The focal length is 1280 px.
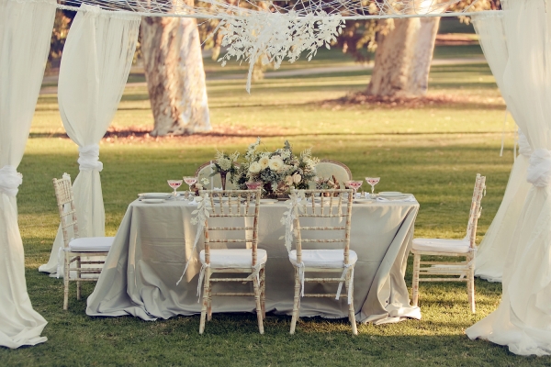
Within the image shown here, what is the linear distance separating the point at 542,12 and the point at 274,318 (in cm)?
288

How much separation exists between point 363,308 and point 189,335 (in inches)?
53.0

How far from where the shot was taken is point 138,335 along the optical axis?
8.54 metres

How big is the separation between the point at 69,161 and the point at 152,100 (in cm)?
448

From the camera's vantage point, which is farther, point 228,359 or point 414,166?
point 414,166

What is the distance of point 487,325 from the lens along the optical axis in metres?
8.40

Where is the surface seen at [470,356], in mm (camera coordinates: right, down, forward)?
(1198, 1062, 7846)

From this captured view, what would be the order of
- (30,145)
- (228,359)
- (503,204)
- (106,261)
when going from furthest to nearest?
1. (30,145)
2. (503,204)
3. (106,261)
4. (228,359)

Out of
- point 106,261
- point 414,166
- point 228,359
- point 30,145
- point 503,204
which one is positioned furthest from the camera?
point 30,145

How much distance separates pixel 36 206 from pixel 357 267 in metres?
7.79

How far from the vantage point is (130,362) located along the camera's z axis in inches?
305

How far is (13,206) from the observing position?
838cm

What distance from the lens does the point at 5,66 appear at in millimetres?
8148

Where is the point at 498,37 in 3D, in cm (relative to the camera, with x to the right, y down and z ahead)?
(162, -107, 930)

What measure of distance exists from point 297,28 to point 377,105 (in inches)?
887

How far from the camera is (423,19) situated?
32.1 metres

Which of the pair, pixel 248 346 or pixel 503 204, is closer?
pixel 248 346

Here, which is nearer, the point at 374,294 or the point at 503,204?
the point at 374,294

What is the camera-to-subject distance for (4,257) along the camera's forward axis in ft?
27.2

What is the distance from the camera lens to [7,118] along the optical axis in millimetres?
8201

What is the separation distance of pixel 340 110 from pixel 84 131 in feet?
69.3

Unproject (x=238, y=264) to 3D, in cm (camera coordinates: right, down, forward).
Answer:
(-25, 54, 852)

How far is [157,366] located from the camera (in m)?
7.64
